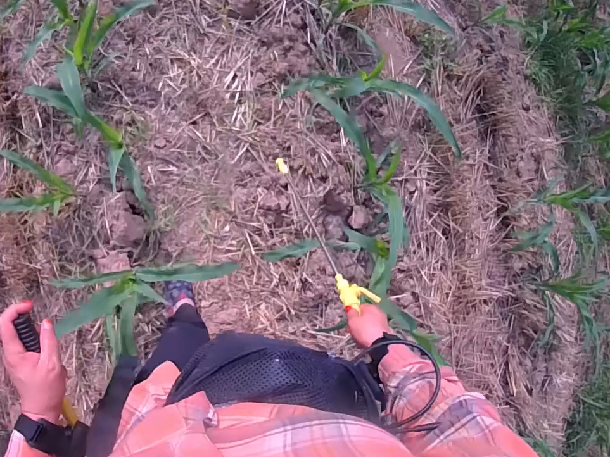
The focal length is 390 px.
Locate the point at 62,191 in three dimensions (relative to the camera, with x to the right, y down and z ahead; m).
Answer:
(-0.667, -0.106, 0.924)

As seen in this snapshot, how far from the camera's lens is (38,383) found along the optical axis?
304 mm

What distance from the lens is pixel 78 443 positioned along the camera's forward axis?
33.0 cm

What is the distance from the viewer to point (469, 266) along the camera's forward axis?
4.858 feet

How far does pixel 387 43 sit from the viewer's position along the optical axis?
56.03 inches

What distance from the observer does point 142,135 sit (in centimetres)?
113.2

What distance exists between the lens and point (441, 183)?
144.7 centimetres

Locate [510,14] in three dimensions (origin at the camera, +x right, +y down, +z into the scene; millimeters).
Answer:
(1248, -1198, 1776)

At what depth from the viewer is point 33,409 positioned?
29.8 cm

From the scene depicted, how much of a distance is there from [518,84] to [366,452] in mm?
2046

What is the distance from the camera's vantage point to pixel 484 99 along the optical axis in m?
1.484

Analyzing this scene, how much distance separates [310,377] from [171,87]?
110.3 cm

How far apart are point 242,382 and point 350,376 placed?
0.368 feet

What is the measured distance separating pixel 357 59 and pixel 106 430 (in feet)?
4.538

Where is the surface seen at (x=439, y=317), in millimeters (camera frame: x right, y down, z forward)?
(524, 336, 1411)

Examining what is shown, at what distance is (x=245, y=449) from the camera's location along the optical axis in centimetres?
22.1
